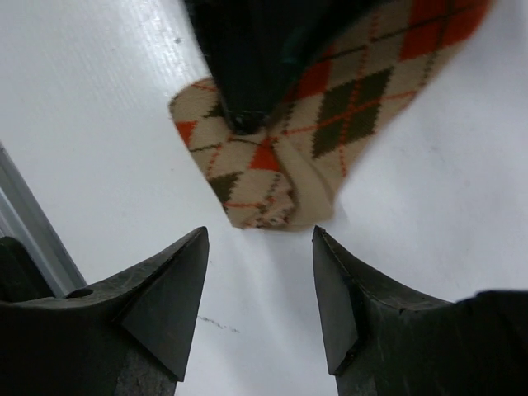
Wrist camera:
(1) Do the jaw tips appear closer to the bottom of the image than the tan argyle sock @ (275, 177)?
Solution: Yes.
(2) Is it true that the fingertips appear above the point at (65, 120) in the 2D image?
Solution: No.
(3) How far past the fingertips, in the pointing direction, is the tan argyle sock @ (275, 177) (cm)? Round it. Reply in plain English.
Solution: Counting only the direction the gripper points, the tan argyle sock @ (275, 177) is ahead of the jaw tips by 4 centimeters.
